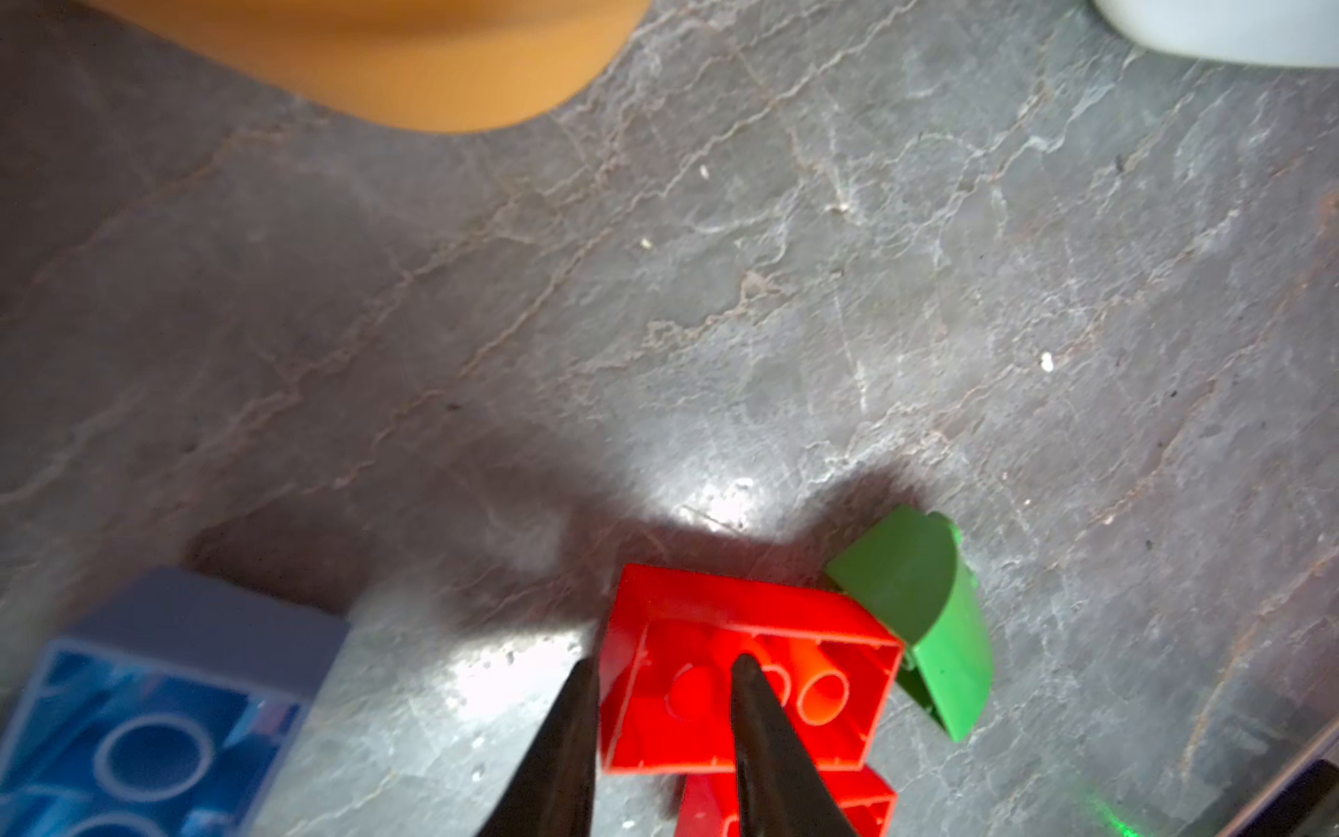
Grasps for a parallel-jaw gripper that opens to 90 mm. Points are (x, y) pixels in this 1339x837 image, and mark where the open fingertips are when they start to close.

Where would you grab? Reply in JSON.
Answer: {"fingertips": [[835, 690], [971, 489]]}

